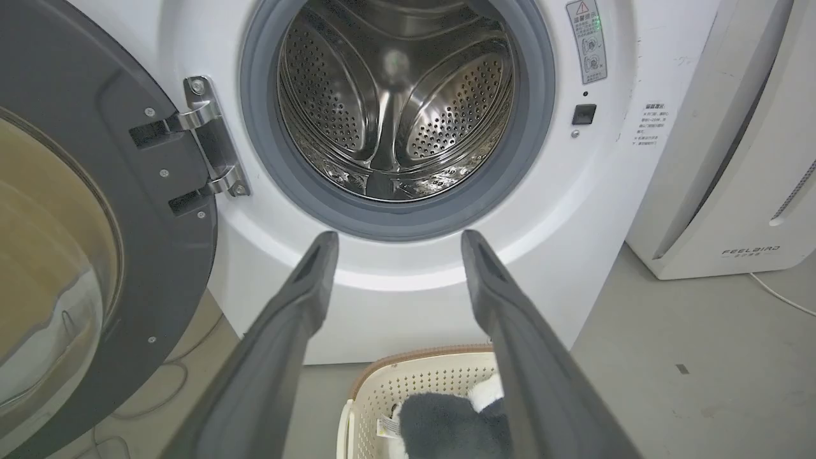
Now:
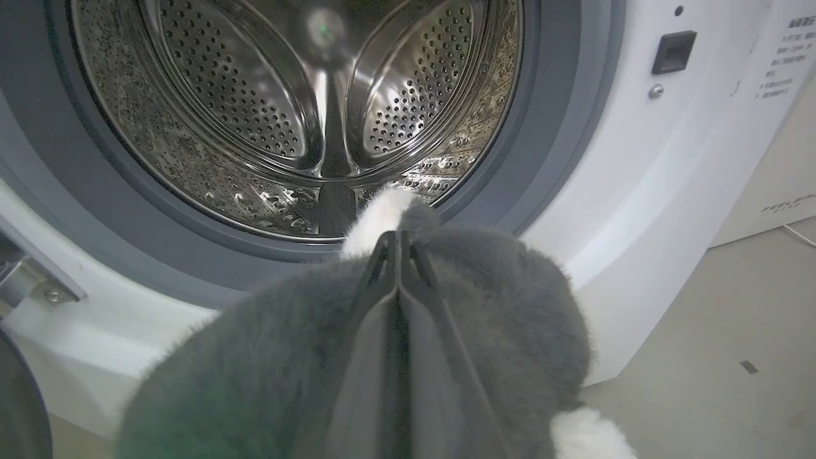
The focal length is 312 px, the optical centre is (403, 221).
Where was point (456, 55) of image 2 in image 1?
[486, 94]
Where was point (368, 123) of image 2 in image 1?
[413, 134]
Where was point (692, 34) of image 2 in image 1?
[594, 106]
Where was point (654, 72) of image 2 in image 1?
[573, 123]
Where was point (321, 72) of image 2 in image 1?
[386, 92]
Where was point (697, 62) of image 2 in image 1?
[598, 121]
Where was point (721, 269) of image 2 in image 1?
[681, 295]
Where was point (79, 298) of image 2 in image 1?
[249, 194]
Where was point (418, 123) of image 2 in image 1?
[450, 140]
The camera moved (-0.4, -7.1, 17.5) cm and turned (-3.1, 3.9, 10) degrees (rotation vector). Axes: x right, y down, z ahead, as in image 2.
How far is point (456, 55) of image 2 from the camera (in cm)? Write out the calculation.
Same point in image 1: (486, 94)
Lens distortion: small
Corrected for the turn = (486, 94) rotated by (3.1, -3.9, -10) degrees = (441, 65)
Parallax in x = 441 - 456 = -15 px
Pixels from centre = 441 - 403 = 38 px
Depth = (focal length · move right - pixels from centre · move ahead) / parallax = (312 · (-0.4) - 38 · 17.5) / (-15) = (-124.8 - 665) / (-15) = -789.8 / (-15) = 52.7 cm
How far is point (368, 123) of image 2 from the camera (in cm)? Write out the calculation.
Same point in image 1: (413, 134)
Lens distortion: small
Corrected for the turn = (413, 134) rotated by (3.1, -3.9, -10) degrees = (375, 117)
Parallax in x = 375 - 368 = 7 px, too small to triangulate
Estimated depth ≈ 57.3 cm
